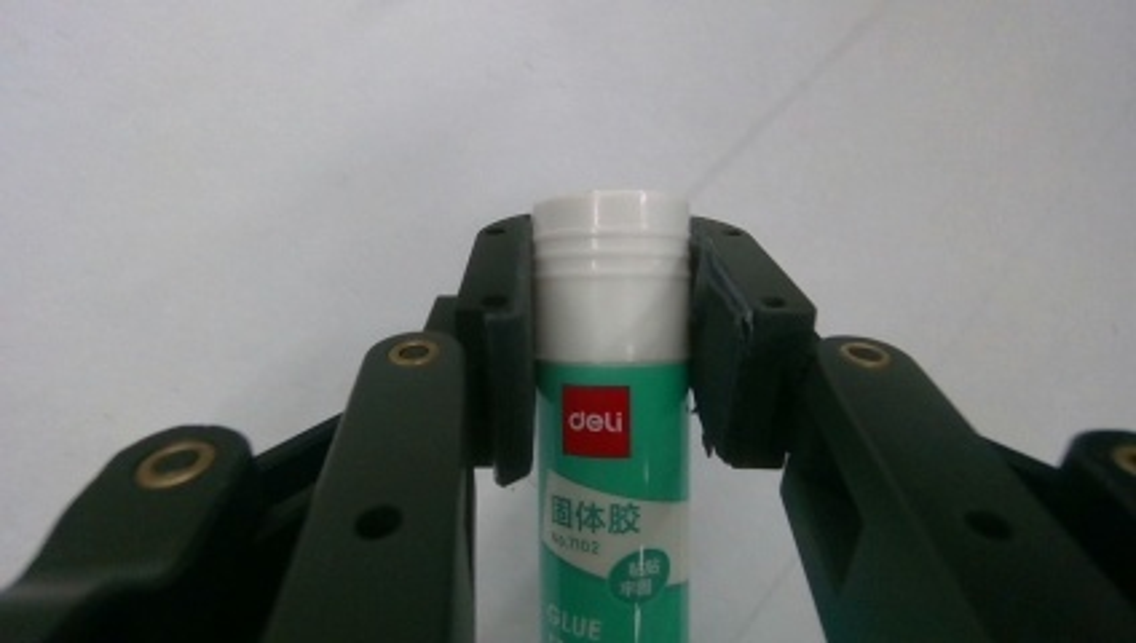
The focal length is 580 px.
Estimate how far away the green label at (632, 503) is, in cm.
8.8
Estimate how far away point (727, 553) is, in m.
0.154
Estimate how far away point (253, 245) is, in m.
0.183
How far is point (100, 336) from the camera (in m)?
0.170
